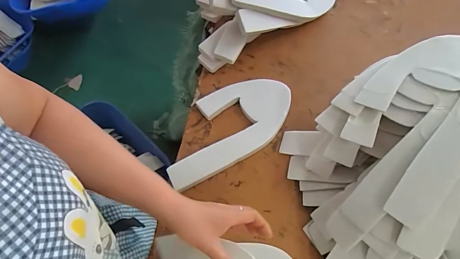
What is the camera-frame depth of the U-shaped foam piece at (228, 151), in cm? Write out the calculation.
Edges: (166, 169), (290, 102)
Real size across the line of sight ≈ 32.1 cm
Apparent size = sqrt((290 - 166)^2 + (169 - 102)^2) = 141 px
Focal length ≈ 300 px
Depth = focal length * real size / apparent size = 300 * 32.1 / 141 = 68.3 cm
